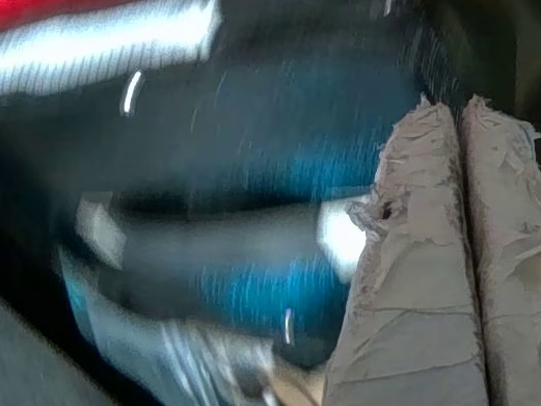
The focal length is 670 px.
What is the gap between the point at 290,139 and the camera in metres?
0.262

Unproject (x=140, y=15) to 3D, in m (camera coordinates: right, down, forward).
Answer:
(-0.049, -0.073, 0.272)

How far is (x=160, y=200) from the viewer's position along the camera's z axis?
33.9 cm

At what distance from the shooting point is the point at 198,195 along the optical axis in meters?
0.318

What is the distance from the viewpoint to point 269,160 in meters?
0.277

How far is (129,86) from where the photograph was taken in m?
0.292

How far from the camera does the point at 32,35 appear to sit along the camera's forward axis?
319mm

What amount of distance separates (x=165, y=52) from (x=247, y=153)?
5.1 cm

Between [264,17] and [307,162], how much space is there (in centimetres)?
6.1

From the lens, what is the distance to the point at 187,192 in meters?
0.322

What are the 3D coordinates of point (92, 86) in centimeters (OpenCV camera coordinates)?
(-7.5, -5.1, 30.7)

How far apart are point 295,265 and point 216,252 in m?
0.047

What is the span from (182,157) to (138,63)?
0.046 metres

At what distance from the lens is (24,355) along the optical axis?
76.9 centimetres

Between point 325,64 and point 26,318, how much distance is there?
646 millimetres

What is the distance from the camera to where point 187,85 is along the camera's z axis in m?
0.274

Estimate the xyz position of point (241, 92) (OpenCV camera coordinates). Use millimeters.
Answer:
(-10, -42, 261)
